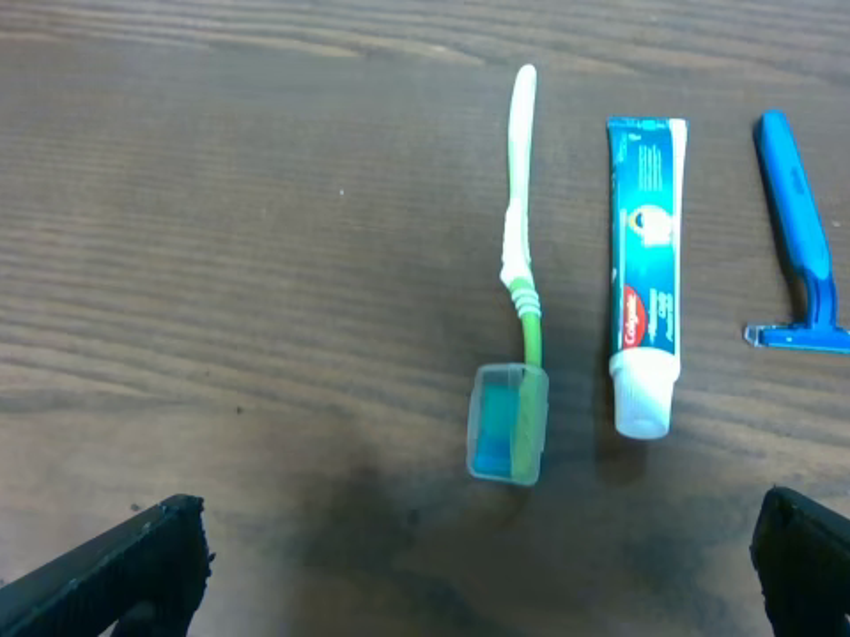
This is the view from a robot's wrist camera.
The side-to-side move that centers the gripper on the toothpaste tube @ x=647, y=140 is 74 mm to the right.
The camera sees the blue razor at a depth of 193 mm.
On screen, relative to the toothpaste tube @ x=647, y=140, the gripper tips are lower.
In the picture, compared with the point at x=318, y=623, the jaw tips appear higher.
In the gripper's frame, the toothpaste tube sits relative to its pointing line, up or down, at 35 mm up.
